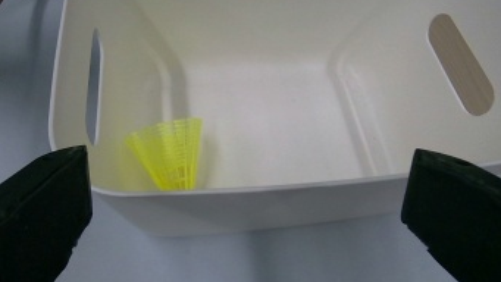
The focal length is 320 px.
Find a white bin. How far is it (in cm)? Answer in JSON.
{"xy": [274, 46], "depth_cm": 32.1}
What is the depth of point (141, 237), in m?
0.259
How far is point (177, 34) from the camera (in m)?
0.295
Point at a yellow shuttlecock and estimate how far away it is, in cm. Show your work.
Pixel: (163, 144)
Endpoints: (137, 158), (198, 152)
Span in pixels = √((198 − 137)² + (158 − 152)²) = 61 px
True span ≈ 5.0 cm
Distance = focal length × true span ÷ span in pixels = 320 × 5.0 ÷ 61 = 26.2 cm
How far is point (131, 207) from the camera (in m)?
0.143
